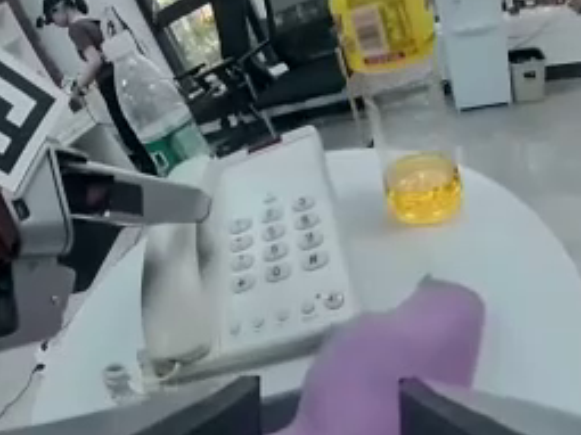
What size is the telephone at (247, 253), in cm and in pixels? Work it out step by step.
Real size ≈ 16.0 cm
Endpoints: (141, 278), (341, 232)
Size in pixels = √((341 − 141)² + (278 − 232)²) = 205 px
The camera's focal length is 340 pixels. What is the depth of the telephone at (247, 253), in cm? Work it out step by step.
Depth = focal length × real size ÷ size in pixels = 340 × 16.0 ÷ 205 = 26.5 cm
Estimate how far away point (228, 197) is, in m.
0.316
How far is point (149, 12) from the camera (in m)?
2.436
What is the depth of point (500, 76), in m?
1.572
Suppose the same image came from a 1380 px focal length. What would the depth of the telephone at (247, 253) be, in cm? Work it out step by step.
Depth = focal length × real size ÷ size in pixels = 1380 × 16.0 ÷ 205 = 107.7 cm
